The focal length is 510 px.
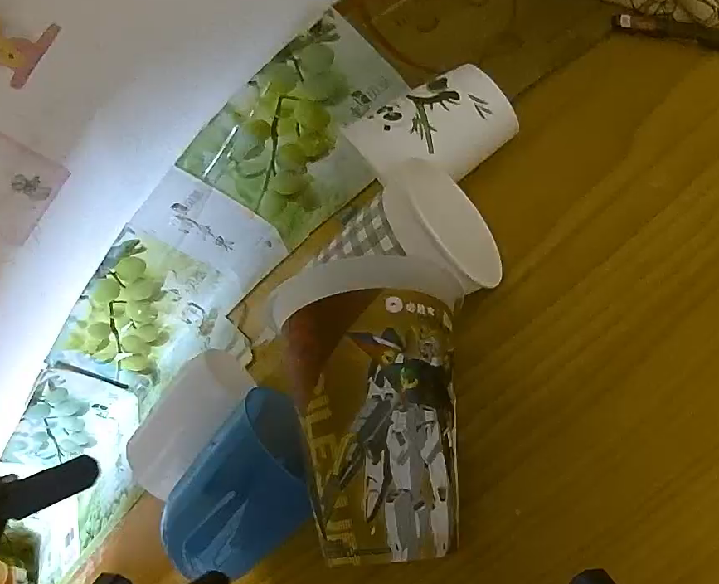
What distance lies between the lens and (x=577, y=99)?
0.281 m

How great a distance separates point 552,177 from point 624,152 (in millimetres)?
43

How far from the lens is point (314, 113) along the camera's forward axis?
365 millimetres

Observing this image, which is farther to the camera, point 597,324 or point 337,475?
point 597,324

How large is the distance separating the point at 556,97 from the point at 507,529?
254 millimetres

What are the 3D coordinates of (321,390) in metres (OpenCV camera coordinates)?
(-0.014, 0.037, 0.191)

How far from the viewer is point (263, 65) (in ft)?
1.085

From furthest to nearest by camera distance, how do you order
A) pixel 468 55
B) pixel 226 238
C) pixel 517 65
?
1. pixel 226 238
2. pixel 468 55
3. pixel 517 65

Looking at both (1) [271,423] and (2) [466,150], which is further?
(2) [466,150]

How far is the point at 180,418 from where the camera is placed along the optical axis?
0.295 m

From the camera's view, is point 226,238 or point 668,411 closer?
point 668,411

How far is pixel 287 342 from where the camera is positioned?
0.214 meters

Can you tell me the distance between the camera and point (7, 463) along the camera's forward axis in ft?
1.428

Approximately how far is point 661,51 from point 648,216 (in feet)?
0.450

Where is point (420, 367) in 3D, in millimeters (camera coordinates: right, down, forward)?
(23, 28, 192)

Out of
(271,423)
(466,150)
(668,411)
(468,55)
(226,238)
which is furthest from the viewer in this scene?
(226,238)

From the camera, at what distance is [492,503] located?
0.649 feet

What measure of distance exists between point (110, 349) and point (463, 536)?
355mm

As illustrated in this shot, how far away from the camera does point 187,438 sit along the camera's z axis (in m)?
0.293

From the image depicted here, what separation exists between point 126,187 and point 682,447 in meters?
0.371

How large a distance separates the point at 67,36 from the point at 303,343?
0.265 metres

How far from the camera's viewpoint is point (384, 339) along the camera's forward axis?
0.627ft

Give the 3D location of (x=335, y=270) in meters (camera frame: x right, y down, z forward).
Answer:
(-0.009, -0.009, 0.203)
